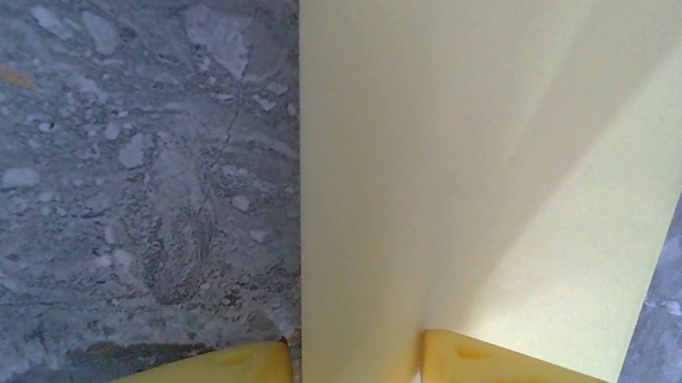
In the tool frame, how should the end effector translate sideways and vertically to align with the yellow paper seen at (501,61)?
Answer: Move the gripper 2.6 cm to the right and 5.8 cm up.
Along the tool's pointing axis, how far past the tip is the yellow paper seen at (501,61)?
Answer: 1.0 cm forward.
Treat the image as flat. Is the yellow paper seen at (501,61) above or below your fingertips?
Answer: In the image, the yellow paper seen at (501,61) is above the fingertips.
